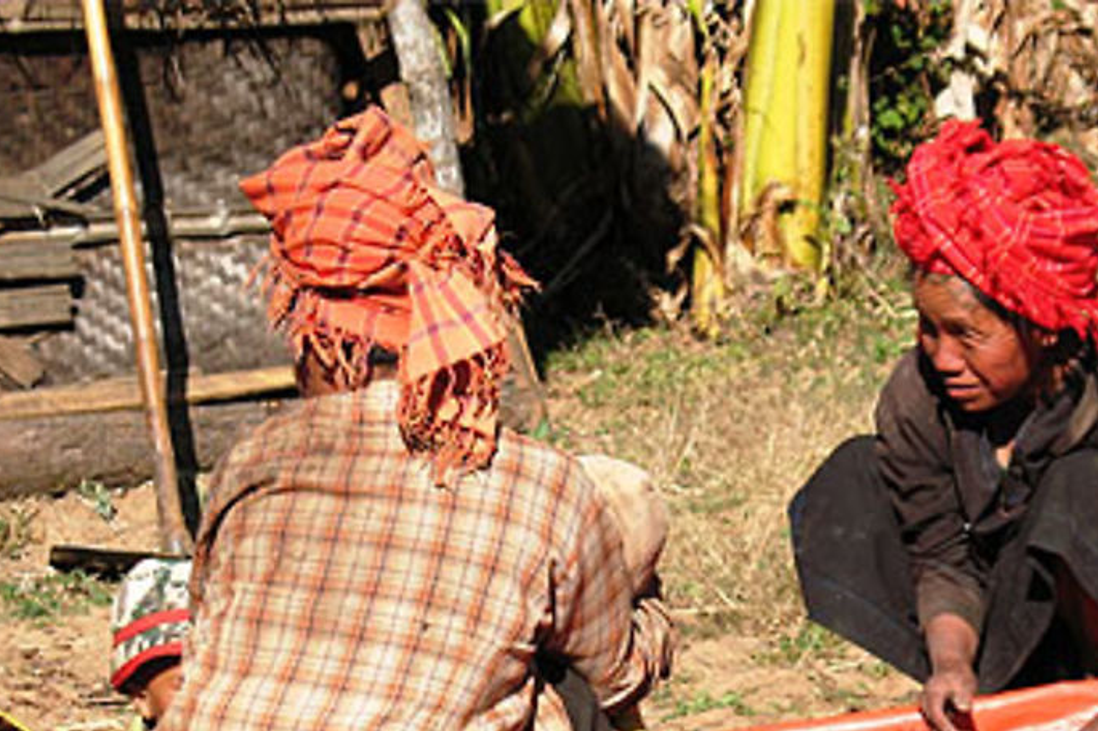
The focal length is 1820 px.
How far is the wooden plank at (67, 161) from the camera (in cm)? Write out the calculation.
Endpoints: (26, 178), (101, 130)
Physical size: about 29.7 cm
Size in the image = sqrt((101 - 26)^2 + (178 - 130)^2) = 89 px
Distance from the camera = focal length * physical size / size in the image = 1820 * 29.7 / 89 = 607.3 cm
